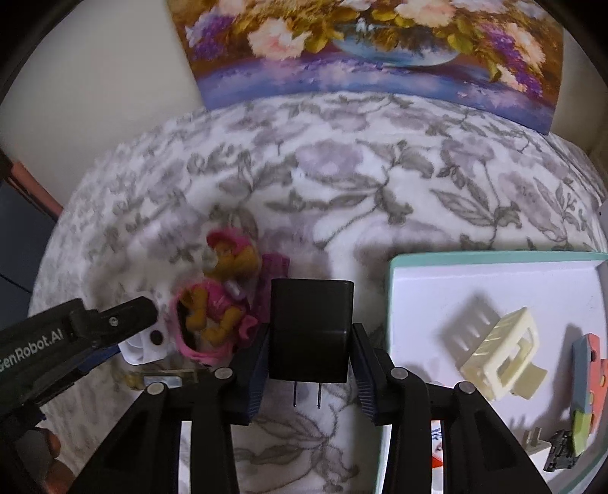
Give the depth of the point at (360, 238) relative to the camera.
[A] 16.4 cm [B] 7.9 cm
[A]
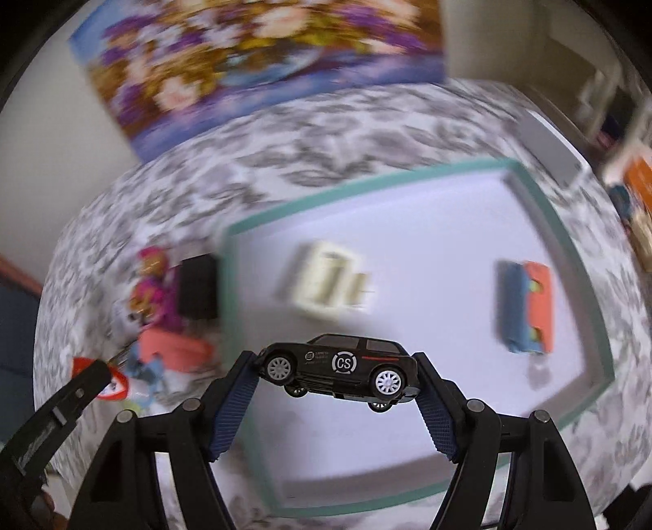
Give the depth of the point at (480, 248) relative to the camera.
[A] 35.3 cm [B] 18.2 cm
[B]
